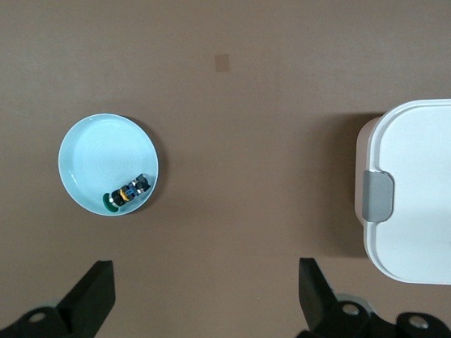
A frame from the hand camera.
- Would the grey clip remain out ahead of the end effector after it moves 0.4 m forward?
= No.
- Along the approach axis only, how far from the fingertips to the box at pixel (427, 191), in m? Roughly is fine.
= 0.22
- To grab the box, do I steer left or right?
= right
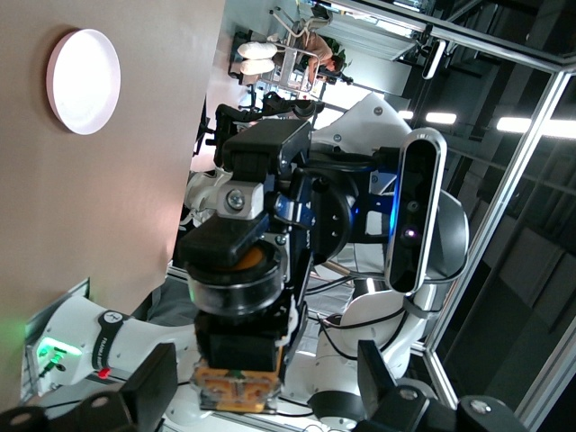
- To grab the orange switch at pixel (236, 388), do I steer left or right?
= left
